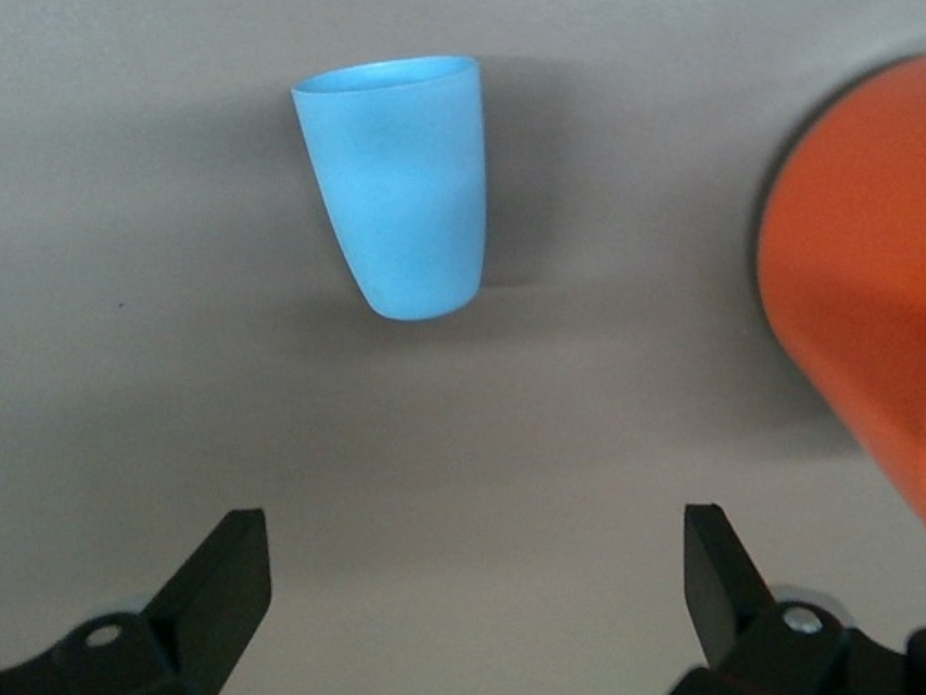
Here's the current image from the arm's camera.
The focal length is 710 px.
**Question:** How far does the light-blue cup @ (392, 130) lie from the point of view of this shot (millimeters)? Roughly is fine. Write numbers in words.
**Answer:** two hundred seventy millimetres

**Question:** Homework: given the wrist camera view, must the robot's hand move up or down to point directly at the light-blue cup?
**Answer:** up

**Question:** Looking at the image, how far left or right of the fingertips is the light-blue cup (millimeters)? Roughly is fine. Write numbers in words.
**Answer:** left by thirty-eight millimetres

